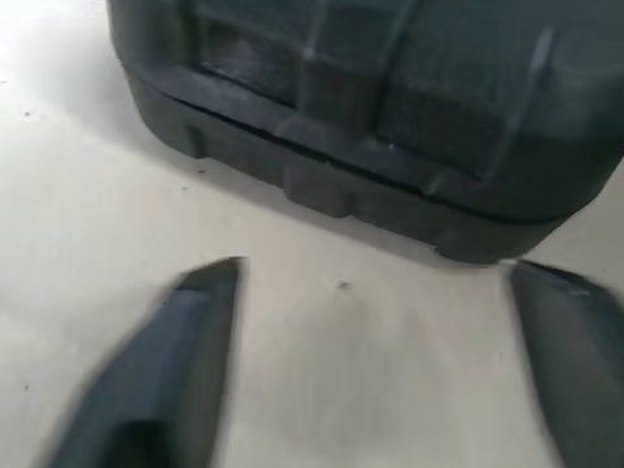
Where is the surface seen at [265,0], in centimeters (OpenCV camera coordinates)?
(-0.8, -4.3, 9.6)

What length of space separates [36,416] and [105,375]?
0.162 feet

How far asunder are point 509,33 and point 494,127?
0.055 feet

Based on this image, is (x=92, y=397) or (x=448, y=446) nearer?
(x=92, y=397)

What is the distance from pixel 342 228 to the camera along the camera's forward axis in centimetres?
13.4

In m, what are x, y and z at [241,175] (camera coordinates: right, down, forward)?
(-0.018, -0.016, 0.138)

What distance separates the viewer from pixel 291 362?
0.114 meters

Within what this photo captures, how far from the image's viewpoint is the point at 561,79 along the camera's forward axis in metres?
0.090

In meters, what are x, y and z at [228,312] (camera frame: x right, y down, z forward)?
(-0.015, 0.014, 0.094)

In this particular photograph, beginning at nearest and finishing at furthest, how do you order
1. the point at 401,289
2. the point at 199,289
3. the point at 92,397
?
the point at 92,397, the point at 199,289, the point at 401,289

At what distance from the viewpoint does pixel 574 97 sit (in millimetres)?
90

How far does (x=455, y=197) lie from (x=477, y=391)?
0.045 m

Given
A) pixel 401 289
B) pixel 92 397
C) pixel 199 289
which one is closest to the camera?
pixel 92 397

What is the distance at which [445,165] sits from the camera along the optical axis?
0.350 ft

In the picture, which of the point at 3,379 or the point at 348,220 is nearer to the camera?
the point at 3,379

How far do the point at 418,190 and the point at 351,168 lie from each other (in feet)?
0.052

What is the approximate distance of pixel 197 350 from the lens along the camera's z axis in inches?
2.75

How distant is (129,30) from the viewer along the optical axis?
0.365 ft

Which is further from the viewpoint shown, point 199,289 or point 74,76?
point 74,76

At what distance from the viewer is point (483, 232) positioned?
117 millimetres

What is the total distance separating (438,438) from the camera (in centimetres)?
10.9

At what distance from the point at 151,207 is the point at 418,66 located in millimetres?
73
